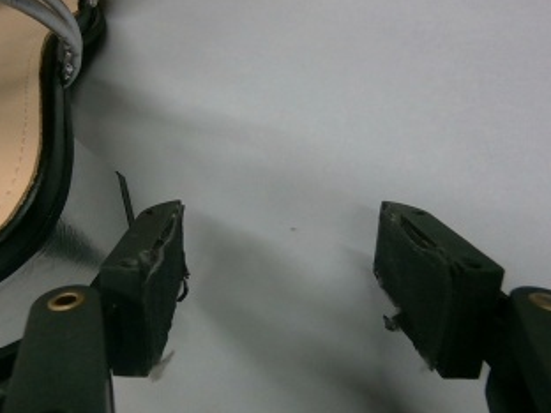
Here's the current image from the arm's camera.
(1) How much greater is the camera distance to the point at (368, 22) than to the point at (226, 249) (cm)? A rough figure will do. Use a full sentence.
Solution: The depth offset of the point at (368, 22) relative to the point at (226, 249) is 4 cm.
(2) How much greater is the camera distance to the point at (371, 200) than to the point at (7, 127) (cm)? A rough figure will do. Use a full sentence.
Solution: The depth offset of the point at (371, 200) relative to the point at (7, 127) is 4 cm.
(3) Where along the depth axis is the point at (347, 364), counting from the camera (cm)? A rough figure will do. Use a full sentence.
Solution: The estimated depth of the point at (347, 364) from the camera is 11 cm.
